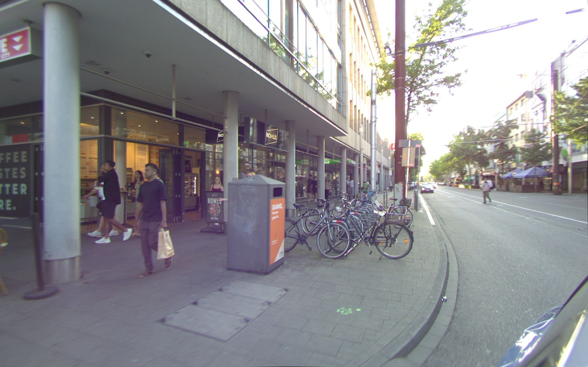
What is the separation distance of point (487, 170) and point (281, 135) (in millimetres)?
81107

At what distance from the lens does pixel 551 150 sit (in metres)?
37.7

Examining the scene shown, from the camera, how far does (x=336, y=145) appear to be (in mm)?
21227

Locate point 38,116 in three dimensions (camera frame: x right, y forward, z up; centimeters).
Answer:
(-955, 1152, 232)

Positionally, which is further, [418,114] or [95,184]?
[418,114]

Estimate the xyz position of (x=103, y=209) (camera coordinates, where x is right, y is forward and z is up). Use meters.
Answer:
(-4.36, 7.13, -0.66)

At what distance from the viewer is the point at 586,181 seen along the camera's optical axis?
36.0 m

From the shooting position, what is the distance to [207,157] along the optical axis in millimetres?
14056

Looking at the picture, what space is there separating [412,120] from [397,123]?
3116 mm

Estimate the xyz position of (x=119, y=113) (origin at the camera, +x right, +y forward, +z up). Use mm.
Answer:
(-5357, 9529, 2002)

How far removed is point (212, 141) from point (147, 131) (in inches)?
224

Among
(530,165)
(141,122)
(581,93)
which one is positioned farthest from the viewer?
(530,165)

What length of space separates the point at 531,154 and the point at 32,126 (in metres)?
48.5

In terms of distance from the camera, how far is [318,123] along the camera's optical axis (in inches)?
524

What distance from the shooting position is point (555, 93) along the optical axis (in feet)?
89.7

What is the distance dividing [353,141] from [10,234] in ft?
69.1

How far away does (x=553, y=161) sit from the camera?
3798cm

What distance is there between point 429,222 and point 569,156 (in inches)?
1340

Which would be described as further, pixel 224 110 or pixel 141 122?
pixel 141 122

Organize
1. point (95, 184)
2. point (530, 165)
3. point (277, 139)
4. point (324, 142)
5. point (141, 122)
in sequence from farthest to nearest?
point (530, 165), point (324, 142), point (141, 122), point (277, 139), point (95, 184)

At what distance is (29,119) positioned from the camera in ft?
39.8

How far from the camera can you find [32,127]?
13.7 meters

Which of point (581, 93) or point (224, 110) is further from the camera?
point (581, 93)
